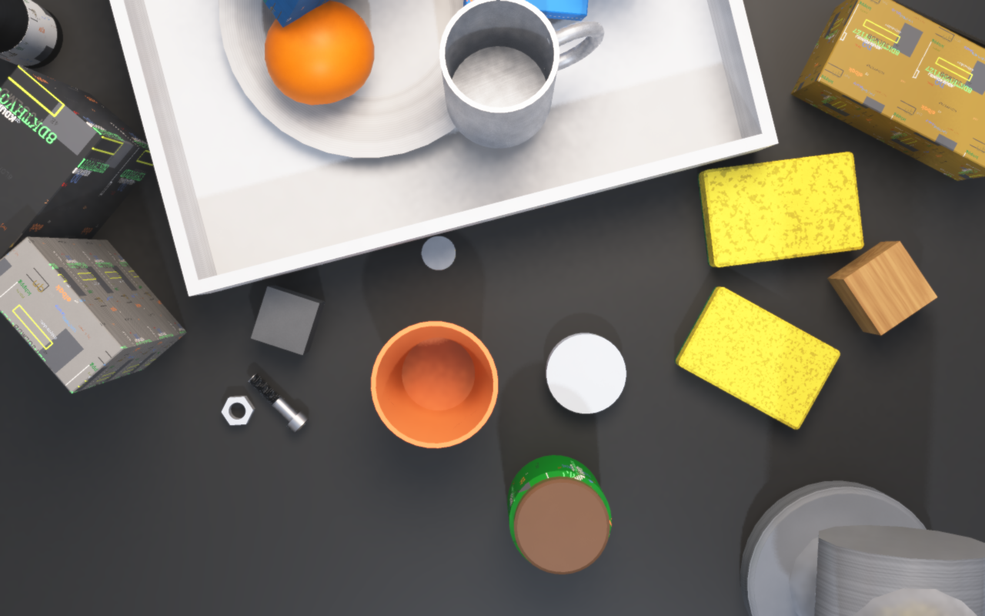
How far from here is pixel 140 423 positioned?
3.353ft

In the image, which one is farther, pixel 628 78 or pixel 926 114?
pixel 628 78

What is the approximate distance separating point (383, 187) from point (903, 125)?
1.166 feet

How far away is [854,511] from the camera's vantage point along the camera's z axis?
993 millimetres

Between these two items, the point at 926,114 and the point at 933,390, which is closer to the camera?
the point at 926,114

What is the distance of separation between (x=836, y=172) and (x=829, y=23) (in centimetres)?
10.6

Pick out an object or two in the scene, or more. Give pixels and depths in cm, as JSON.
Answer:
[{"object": "block", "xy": [882, 287], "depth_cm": 97.6}, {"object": "mug", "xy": [506, 68], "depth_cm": 98.7}]

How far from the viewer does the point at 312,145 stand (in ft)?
3.263

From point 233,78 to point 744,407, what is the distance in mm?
430

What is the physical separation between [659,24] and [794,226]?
17.1 centimetres

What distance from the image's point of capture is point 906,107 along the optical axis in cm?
93.7

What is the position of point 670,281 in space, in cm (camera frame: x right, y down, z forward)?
(12.7, -1.9, 102.1)

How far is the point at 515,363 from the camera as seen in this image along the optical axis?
3.355ft

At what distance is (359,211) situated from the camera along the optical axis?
101.5 cm

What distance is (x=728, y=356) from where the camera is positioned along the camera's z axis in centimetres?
99.8

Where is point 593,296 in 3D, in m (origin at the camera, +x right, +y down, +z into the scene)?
(0.072, -0.008, 1.021)

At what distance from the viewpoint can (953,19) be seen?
1008 mm
